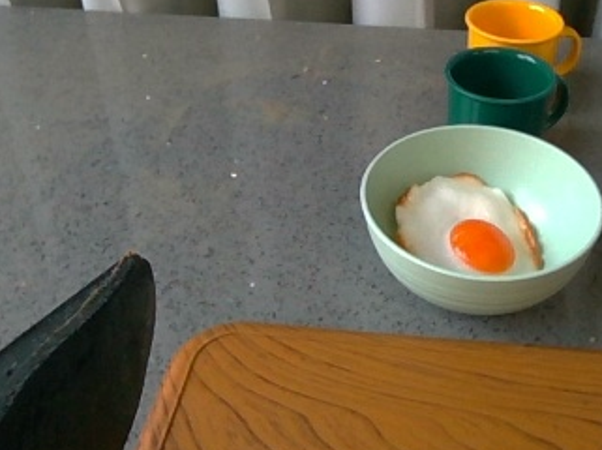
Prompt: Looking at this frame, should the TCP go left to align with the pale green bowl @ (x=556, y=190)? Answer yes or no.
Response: No

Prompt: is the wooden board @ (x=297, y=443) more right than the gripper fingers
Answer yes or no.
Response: No

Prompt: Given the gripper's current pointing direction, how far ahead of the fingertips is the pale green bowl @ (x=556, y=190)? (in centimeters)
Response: 28.2 cm

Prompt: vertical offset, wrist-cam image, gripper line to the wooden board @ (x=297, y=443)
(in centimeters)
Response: Down by 21.3 cm

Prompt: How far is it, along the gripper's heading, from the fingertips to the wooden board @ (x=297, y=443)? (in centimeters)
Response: 13.4 cm

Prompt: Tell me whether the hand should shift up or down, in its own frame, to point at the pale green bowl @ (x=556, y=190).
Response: Down

